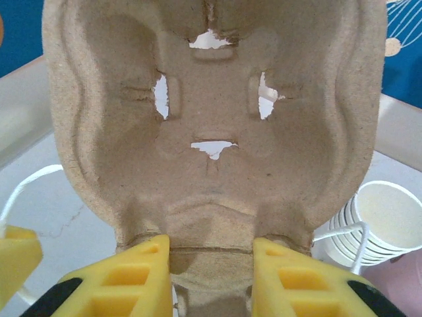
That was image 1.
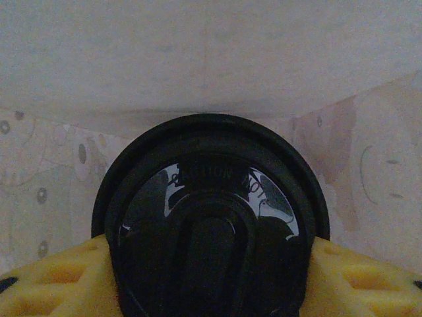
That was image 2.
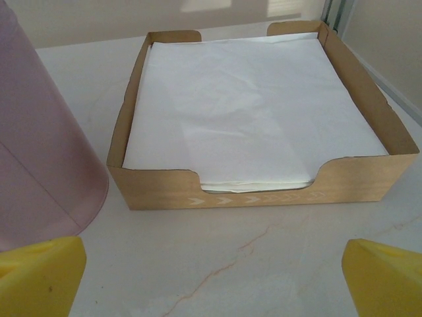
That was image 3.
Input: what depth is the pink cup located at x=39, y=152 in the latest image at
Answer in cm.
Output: ~15.0 cm.
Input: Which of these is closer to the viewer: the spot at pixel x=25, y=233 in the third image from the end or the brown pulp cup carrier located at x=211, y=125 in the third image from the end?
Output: The brown pulp cup carrier located at x=211, y=125 in the third image from the end.
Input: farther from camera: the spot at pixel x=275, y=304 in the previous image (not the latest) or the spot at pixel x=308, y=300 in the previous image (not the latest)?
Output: The spot at pixel x=275, y=304 in the previous image (not the latest).
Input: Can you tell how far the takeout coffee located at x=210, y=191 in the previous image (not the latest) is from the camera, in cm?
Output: ~7.9 cm.
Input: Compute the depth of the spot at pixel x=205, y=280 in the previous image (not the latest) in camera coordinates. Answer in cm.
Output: ~7.7 cm.
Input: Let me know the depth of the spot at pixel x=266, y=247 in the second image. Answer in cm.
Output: ~8.1 cm.
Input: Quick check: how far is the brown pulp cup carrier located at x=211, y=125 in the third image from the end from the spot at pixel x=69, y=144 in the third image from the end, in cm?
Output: ~5.9 cm.
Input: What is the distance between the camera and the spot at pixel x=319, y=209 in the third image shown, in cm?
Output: ~20.5 cm.
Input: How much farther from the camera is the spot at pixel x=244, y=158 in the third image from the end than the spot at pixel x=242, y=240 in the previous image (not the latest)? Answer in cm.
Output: 3.5 cm.
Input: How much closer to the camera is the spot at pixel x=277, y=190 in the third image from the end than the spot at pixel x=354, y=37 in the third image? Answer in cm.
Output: 33.4 cm.
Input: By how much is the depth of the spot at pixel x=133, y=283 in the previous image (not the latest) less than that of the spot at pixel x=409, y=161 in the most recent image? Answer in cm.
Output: 9.9 cm.
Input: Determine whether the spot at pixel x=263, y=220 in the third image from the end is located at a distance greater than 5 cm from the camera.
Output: Yep.
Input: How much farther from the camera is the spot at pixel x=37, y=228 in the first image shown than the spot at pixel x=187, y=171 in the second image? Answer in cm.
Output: 38.3 cm.
